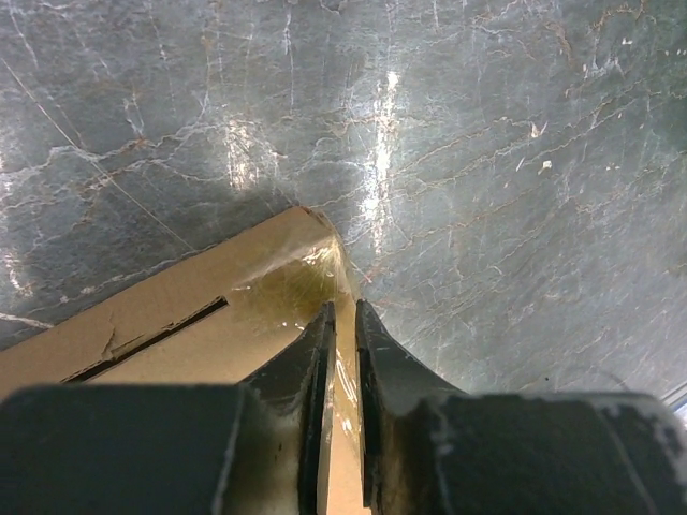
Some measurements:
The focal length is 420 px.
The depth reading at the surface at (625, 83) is 240mm.
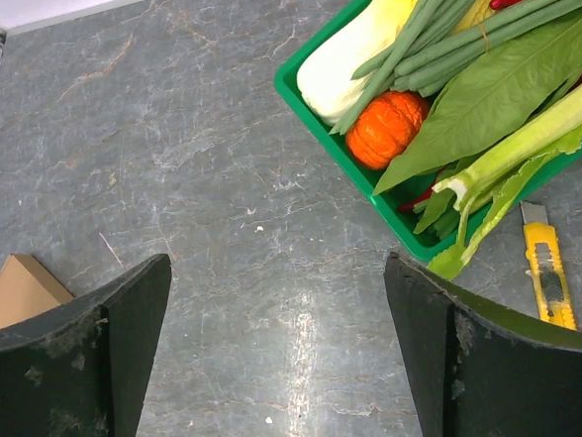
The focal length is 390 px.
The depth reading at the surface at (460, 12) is 308mm.
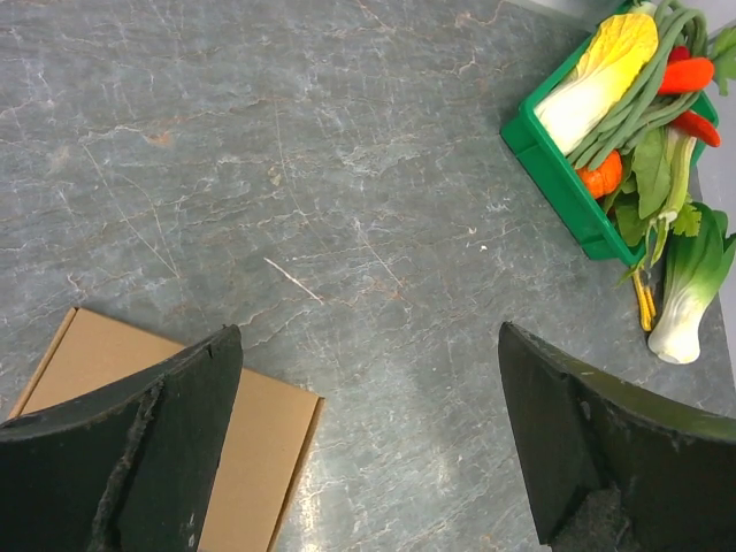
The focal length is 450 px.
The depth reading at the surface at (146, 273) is 362mm.
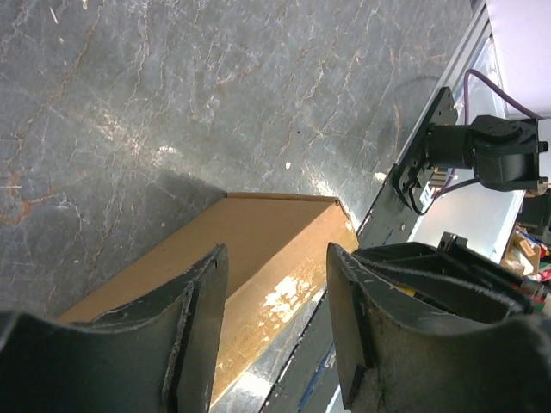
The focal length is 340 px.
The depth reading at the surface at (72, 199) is 216mm.
